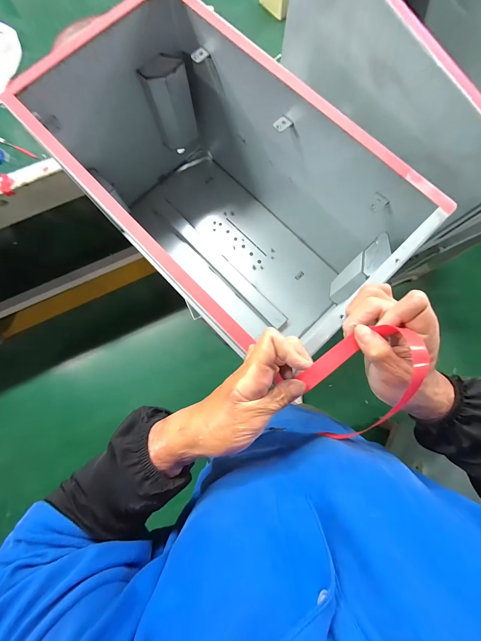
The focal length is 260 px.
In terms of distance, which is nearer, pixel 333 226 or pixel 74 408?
pixel 333 226

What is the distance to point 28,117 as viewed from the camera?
33.6cm

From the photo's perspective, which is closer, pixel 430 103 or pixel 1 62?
pixel 430 103

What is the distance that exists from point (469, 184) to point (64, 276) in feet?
5.30

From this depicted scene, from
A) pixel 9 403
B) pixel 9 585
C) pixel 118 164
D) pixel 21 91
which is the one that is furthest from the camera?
pixel 9 403

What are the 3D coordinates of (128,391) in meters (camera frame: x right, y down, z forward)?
(-0.619, 0.389, 1.432)

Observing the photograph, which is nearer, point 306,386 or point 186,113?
point 306,386

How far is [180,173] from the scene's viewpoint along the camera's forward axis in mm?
670

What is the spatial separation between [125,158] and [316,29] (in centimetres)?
42.8

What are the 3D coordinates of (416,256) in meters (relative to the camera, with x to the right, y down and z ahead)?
(0.478, -0.174, 0.708)

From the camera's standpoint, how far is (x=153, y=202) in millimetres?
647

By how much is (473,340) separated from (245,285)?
222.4 centimetres

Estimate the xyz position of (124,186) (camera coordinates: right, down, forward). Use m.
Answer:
(-0.270, -0.313, 0.603)

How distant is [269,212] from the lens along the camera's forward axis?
643 mm

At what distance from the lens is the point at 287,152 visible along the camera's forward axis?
0.45 m

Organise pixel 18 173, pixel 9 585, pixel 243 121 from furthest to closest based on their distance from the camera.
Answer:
pixel 18 173 > pixel 243 121 > pixel 9 585

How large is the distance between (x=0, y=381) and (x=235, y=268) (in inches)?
58.09

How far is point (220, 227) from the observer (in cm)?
64.4

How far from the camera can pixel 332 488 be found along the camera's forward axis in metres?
0.22

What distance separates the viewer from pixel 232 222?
0.64 m

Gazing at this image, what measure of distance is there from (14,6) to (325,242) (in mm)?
1168

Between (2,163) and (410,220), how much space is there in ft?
3.11

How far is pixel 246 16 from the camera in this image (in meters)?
0.75
